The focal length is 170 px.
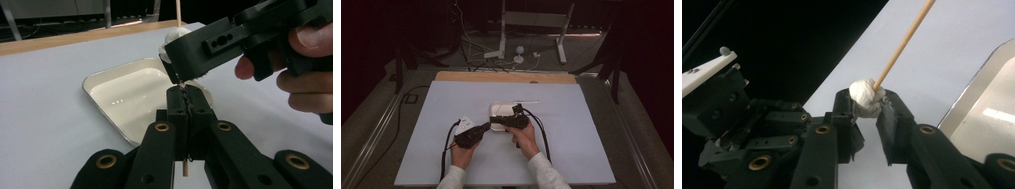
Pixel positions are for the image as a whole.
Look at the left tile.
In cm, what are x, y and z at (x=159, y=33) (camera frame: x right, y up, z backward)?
(-1.6, 16.7, -46.6)

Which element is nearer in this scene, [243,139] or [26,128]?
[243,139]

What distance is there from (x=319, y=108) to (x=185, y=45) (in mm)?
115

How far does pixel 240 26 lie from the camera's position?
9.0 centimetres

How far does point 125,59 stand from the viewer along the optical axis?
0.333 meters

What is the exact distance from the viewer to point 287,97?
32.6cm

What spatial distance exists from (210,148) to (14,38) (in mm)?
1848

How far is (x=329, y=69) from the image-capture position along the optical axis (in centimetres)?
11.8

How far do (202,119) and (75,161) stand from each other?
152 mm

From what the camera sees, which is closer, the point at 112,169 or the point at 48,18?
the point at 112,169

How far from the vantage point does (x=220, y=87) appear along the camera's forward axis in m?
0.315

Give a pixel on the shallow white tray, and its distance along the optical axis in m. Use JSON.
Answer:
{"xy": [118, 94], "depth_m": 0.251}

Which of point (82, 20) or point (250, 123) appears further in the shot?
point (82, 20)

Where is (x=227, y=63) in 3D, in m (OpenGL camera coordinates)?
(0.143, 0.072, -0.393)

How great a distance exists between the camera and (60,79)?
260mm

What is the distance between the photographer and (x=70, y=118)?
0.683 feet

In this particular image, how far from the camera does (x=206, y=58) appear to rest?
89 mm

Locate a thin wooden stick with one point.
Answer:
(178,12)

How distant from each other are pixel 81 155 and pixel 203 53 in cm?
16.2
